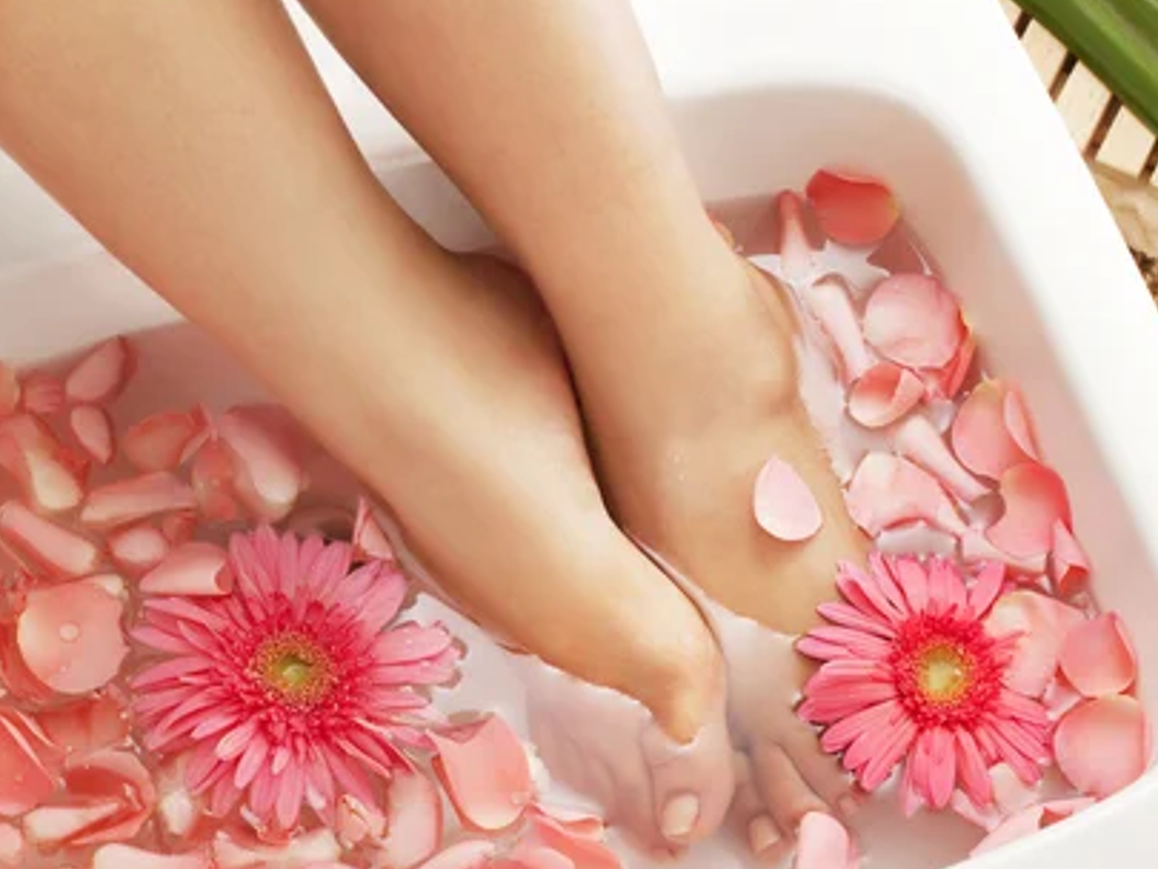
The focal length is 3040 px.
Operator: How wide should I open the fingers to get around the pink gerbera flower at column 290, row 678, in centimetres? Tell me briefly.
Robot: roughly 10.4 cm
